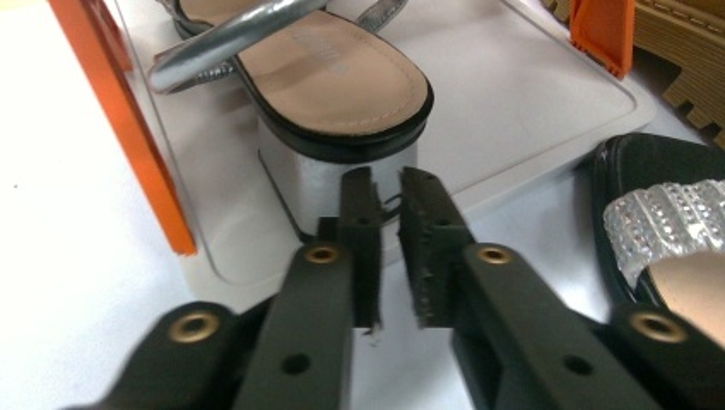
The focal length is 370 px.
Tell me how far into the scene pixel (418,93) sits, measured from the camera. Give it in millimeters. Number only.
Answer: 110
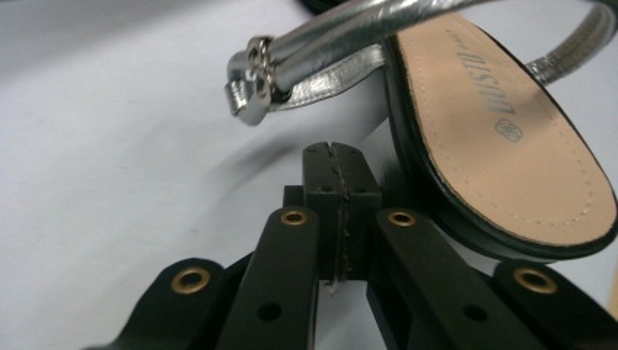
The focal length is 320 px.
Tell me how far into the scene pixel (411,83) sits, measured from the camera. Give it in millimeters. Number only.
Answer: 95
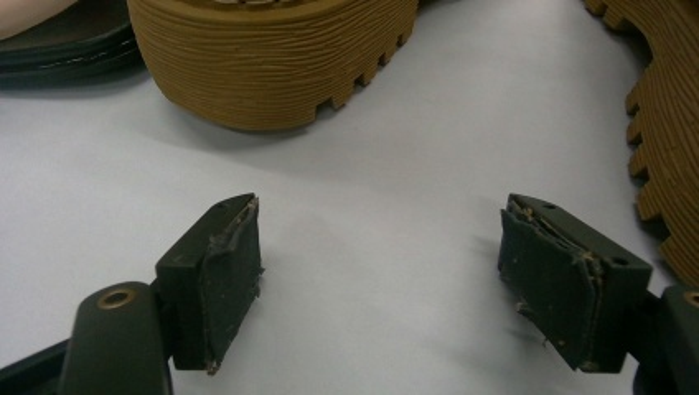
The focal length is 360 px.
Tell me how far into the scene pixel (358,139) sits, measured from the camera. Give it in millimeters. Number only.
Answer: 135
